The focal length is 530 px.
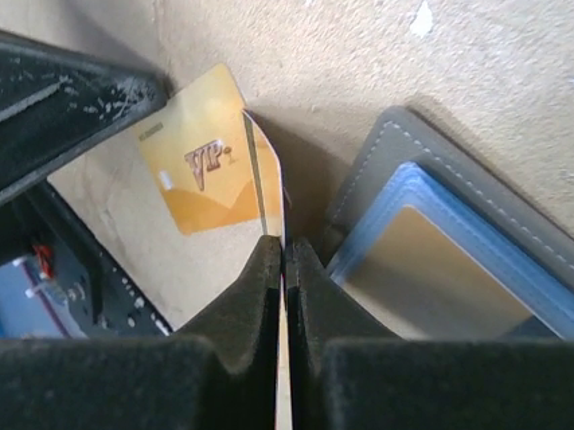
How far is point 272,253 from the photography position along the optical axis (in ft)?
0.413

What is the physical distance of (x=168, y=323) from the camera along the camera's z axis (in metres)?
0.308

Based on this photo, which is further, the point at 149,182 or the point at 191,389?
the point at 149,182

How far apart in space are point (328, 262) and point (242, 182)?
4.6 cm

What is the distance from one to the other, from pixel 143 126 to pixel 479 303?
162mm

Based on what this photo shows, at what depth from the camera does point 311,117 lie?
5.97 inches

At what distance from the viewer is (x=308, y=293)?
3.90 inches

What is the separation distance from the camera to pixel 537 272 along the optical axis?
11.0cm

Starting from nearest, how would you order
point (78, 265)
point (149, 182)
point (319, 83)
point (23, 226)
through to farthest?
point (319, 83) → point (149, 182) → point (78, 265) → point (23, 226)

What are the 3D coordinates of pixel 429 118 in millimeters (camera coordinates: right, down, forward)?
(34, -23, 124)

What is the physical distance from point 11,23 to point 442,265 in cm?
27.6

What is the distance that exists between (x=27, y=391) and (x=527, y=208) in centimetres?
10.6

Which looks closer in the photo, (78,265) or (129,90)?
(129,90)

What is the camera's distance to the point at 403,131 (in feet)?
0.401

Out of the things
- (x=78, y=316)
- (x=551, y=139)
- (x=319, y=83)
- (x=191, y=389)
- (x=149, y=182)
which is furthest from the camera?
(x=78, y=316)

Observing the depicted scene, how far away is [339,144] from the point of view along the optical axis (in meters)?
0.149

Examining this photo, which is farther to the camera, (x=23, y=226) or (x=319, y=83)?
(x=23, y=226)

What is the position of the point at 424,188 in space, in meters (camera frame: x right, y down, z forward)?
(0.030, -0.006, 0.116)

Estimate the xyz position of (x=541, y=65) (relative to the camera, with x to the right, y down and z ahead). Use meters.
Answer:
(0.049, -0.029, 0.100)

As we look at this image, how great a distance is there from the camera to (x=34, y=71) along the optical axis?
0.566 feet

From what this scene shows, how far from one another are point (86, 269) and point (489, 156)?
0.939ft

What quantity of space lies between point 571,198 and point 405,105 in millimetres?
42

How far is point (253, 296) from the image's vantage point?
0.098m
